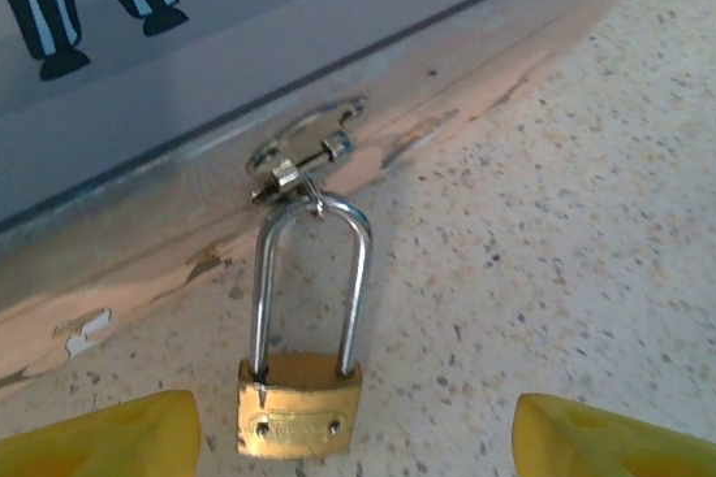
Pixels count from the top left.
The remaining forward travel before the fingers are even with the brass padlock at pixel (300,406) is 21 millimetres.
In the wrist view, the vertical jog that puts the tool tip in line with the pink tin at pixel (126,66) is 62 millimetres up.
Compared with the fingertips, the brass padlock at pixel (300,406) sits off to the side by 13 millimetres left.
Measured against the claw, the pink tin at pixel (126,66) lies left.
